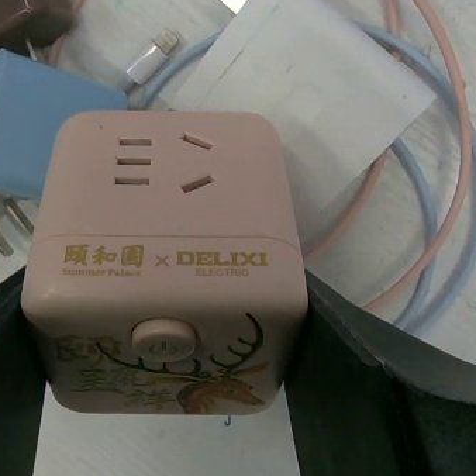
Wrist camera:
One statement says the blue charger at column 30, row 96 is right of the image centre; another says it is left. Which should be rejected, the second or the first? Format: JSON Answer: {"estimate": "the first"}
In a left-to-right scan of the image, is the blue charger at column 30, row 96 met before or after the midpoint? Format: JSON Answer: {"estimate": "before"}
